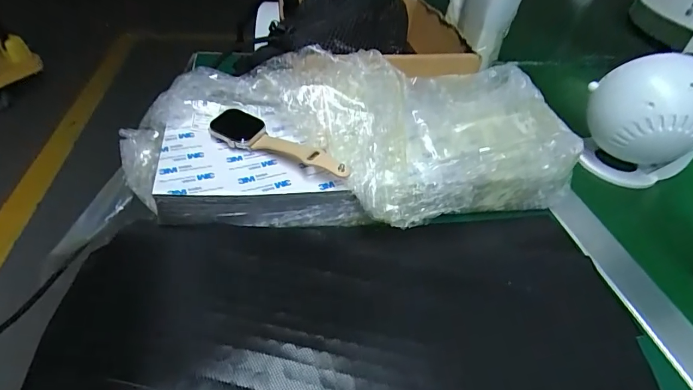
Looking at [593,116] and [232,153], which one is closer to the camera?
[232,153]

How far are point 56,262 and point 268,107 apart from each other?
0.28 metres

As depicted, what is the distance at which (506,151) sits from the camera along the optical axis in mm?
318

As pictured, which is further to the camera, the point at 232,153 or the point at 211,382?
the point at 232,153

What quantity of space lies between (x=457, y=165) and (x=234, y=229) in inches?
7.24

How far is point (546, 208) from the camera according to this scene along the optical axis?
367 millimetres

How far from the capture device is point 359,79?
0.35 metres

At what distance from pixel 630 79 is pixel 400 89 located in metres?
0.23

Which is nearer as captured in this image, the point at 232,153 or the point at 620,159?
the point at 232,153

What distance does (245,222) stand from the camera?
31.4 centimetres

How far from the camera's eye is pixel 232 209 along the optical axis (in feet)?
1.00

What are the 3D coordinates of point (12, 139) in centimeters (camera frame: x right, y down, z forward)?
(-131.8, -21.8, 155.4)

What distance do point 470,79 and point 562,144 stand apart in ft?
0.40

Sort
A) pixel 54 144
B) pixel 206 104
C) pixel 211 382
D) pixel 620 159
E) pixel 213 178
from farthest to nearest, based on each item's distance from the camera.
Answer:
pixel 54 144, pixel 620 159, pixel 206 104, pixel 213 178, pixel 211 382

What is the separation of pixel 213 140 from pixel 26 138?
174.1 centimetres

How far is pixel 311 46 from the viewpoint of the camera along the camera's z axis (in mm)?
356

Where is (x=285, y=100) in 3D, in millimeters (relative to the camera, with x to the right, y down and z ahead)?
(-53, -82, 340)

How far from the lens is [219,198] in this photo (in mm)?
293

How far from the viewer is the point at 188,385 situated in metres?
0.22

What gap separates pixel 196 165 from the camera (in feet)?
1.02

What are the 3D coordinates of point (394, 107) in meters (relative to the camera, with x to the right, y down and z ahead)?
(0.041, -0.076, 0.341)

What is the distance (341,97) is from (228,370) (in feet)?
0.76

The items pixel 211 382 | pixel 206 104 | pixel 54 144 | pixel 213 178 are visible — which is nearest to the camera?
pixel 211 382
